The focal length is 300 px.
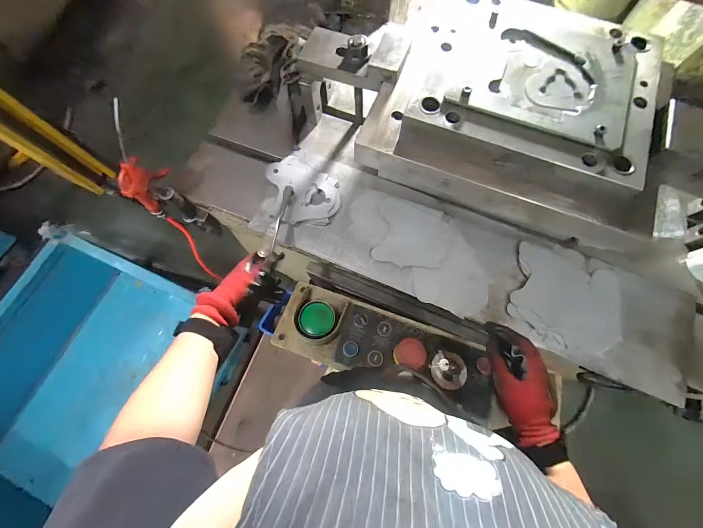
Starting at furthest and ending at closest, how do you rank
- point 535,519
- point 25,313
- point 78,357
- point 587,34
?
point 78,357 > point 25,313 > point 587,34 > point 535,519

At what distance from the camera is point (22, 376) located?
3.926 feet

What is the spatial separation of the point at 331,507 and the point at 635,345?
0.605 m

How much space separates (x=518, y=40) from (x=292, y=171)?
428 mm

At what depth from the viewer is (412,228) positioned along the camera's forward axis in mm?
580

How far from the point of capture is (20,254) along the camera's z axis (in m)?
1.532

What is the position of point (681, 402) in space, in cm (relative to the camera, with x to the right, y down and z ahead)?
(53.5, 22.5, 48.7)

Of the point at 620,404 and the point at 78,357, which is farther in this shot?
the point at 620,404

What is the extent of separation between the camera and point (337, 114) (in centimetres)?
68.0

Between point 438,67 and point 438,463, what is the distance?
1.616ft

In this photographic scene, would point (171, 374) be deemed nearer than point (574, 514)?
No

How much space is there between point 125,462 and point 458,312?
47.4cm

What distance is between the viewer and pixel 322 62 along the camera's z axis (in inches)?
20.68

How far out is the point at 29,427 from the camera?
4.031ft

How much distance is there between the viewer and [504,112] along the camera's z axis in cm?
41.0

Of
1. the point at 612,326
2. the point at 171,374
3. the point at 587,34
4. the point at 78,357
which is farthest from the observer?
the point at 78,357

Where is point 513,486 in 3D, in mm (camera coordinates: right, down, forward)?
(116, 159, 215)

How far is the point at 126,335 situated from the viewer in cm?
147.1

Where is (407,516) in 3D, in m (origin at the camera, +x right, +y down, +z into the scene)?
(0.036, 0.162, 0.193)

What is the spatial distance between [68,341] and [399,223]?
5.149ft

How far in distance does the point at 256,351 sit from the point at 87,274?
2.591 feet

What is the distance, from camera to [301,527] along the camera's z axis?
0.577 feet
